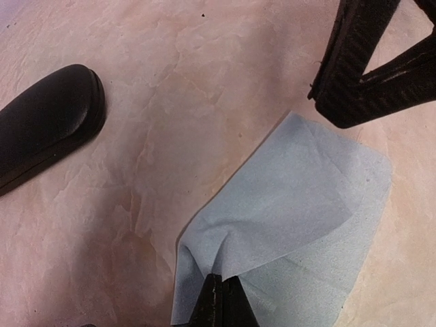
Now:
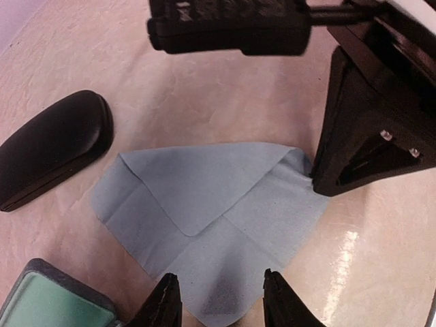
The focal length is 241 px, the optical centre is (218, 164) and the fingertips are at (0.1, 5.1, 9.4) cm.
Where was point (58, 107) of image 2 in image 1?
[43, 84]
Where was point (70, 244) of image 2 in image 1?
[52, 240]
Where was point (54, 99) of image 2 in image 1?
[44, 77]
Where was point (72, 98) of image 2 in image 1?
[60, 73]
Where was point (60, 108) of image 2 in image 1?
[45, 85]
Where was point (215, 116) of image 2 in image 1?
[223, 96]
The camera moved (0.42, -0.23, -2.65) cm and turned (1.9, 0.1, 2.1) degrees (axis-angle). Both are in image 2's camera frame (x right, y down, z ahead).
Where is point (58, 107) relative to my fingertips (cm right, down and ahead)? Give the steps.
Match in image 1: (43, 84)
Lens distortion: too large to triangulate
Estimated depth ≈ 16.0 cm
Right of the camera ≈ -12.9 cm
Down from the camera ≈ -4.5 cm
Offset = (right, down, depth) − fingertips = (-12.9, -4.5, 16.0) − (0.1, 5.1, 9.4) = (-13.0, -9.6, 6.6) cm
Between the fingers? no
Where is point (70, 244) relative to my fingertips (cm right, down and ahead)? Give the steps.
Match in image 1: (52, 240)
Lens distortion: too large to triangulate
Estimated depth ≈ 15.6 cm
Right of the camera ≈ -11.5 cm
Down from the camera ≈ 6.3 cm
Offset = (right, down, depth) − fingertips = (-11.5, 6.3, 15.6) − (0.1, 5.1, 9.4) = (-11.6, 1.2, 6.2) cm
Between the fingers? no
